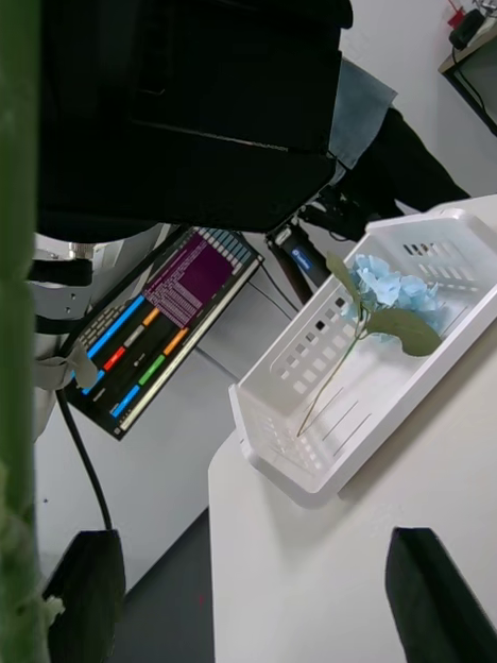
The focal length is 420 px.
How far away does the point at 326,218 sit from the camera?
1.026 meters

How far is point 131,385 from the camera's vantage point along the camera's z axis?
177.7cm

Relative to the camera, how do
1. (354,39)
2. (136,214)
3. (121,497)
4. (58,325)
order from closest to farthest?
(136,214) < (58,325) < (354,39) < (121,497)

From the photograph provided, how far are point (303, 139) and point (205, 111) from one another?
2.3 centimetres

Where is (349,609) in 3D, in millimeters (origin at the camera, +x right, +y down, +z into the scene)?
(91, 251, 371)

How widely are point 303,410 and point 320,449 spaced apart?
4.87 inches

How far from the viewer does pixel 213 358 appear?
2322 mm

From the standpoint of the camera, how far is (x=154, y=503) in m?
2.480

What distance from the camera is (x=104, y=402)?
172.1 centimetres

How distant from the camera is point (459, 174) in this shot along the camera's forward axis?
220.7 centimetres

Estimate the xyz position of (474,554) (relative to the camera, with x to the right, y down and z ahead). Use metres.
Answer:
(0.173, 0.171, 0.317)

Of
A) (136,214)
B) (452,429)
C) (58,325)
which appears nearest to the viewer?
(136,214)

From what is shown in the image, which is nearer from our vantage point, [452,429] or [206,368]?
[452,429]

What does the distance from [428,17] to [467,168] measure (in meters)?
0.734

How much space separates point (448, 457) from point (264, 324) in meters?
1.931

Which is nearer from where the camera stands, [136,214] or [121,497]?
[136,214]

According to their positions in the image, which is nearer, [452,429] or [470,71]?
[452,429]

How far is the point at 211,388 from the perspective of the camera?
2368 mm

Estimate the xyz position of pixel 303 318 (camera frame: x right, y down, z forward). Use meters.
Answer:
(0.089, -0.022, 0.685)

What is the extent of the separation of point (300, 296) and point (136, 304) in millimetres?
941

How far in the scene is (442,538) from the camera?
1.136ft

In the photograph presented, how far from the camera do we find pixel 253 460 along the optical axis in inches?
18.31

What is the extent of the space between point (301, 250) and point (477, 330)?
0.587m
